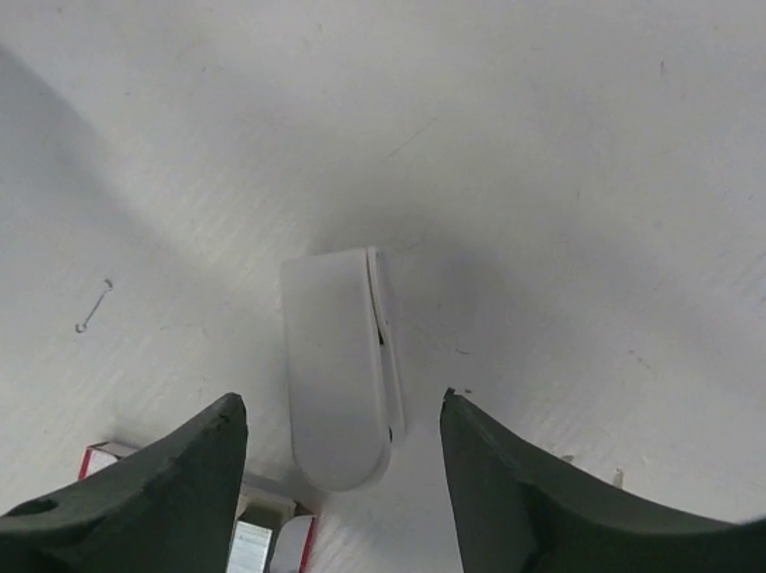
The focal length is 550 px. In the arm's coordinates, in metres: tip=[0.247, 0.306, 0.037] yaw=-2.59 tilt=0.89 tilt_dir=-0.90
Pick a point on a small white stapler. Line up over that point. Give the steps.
Small white stapler: pixel (345, 365)
Where the gripper would land: (344, 405)
Error right in the picture ~ 0.002 m
Error up in the picture ~ 0.011 m
Picture right, in the arm's axes = (cos(yaw), sin(yaw)) = (cos(-2.59), sin(-2.59)) = (-0.852, -0.524)
Picture up, in the arm's axes = (-sin(yaw), cos(yaw)) = (0.524, -0.852)
Move = error right * picture right + error up * picture up = 0.002 * (-0.852, -0.524) + 0.011 * (0.524, -0.852) = (0.004, -0.010) m
Goal = tip + move = (0.247, 0.306) + (0.004, -0.010) = (0.251, 0.296) m
Length of the move = sqrt(0.004**2 + (-0.010)**2) = 0.011 m
Lined up before the move (within 0.02 m)? 0.011 < 0.02, so yes
